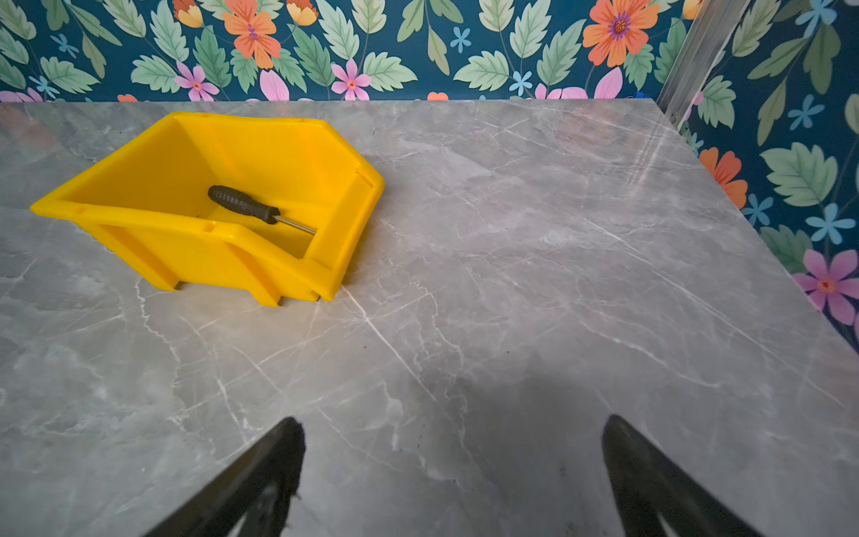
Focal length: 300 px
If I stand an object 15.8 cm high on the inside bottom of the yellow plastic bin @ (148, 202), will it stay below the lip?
no

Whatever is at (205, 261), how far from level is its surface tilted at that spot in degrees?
85 deg

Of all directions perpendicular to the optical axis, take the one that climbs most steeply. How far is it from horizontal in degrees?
39 deg

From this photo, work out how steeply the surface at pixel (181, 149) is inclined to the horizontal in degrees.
90 deg

